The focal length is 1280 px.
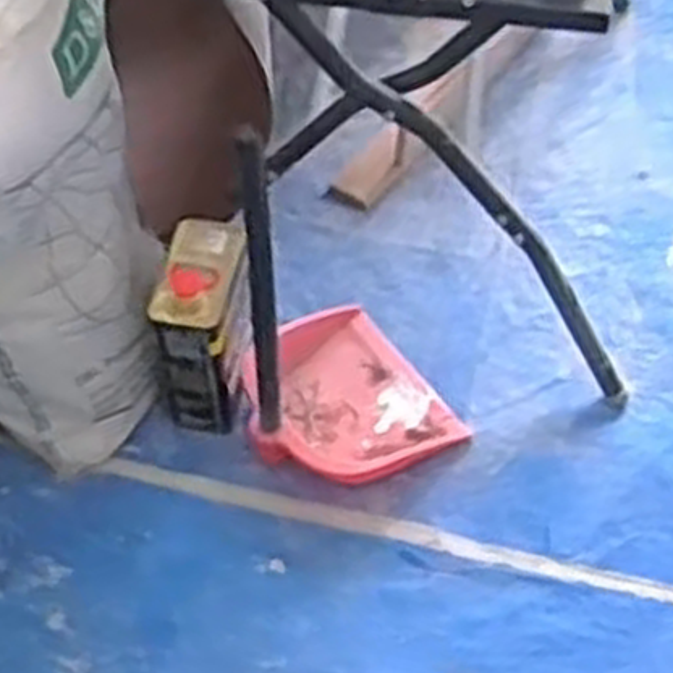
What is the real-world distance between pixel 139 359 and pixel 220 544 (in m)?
0.263

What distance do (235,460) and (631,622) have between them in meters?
0.559

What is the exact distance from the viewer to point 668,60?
217.9cm

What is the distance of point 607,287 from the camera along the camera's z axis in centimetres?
189.1

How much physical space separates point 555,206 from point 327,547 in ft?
2.273

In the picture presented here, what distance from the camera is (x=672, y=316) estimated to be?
185.9 cm

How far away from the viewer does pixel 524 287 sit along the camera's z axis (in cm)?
190.8

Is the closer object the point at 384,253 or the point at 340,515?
the point at 340,515

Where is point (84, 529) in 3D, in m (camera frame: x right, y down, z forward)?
(-0.329, 0.253, 1.667)

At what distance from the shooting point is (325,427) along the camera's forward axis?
1.751m

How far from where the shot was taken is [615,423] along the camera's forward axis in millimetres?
1761

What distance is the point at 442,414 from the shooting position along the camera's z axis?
1768 millimetres

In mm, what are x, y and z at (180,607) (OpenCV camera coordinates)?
(-197, 341, 1595)

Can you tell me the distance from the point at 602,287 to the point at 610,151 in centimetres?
30.3

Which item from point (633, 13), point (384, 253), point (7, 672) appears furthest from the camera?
point (633, 13)

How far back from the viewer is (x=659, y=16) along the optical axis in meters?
2.240

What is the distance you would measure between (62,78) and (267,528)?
62.1cm

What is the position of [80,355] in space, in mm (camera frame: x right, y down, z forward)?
(-323, 24, 1621)

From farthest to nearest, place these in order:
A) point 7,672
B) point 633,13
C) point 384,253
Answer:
point 633,13 > point 384,253 > point 7,672

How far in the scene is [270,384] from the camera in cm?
157.4

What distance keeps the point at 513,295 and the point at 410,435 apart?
304mm

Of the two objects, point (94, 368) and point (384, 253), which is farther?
point (384, 253)
